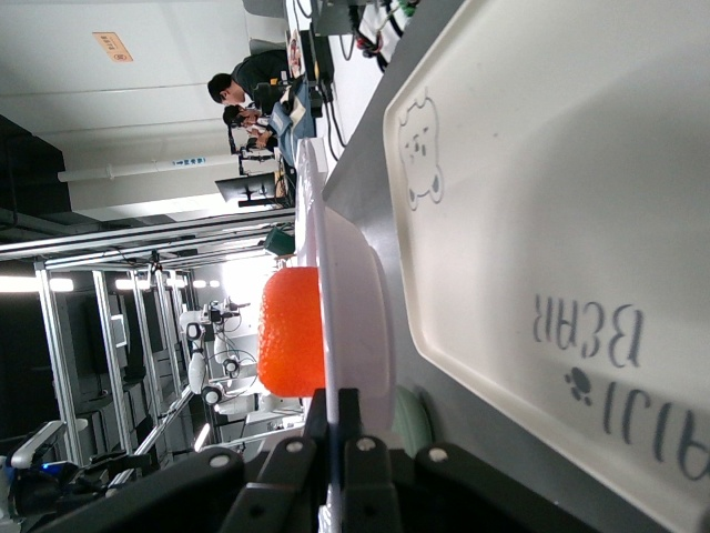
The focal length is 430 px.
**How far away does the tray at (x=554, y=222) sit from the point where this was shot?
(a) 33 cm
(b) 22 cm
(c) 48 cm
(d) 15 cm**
b

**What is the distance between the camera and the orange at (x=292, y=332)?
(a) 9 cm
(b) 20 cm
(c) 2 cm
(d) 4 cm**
b

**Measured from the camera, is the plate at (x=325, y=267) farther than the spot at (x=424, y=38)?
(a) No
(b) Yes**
a

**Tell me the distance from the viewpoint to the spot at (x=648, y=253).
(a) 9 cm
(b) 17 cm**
b

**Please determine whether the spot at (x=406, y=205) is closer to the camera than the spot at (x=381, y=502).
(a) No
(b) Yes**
a

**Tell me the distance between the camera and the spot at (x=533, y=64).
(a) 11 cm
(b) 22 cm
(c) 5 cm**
b

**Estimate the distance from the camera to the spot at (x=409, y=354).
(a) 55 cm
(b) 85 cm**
a

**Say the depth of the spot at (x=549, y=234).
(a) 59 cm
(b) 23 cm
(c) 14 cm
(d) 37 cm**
b

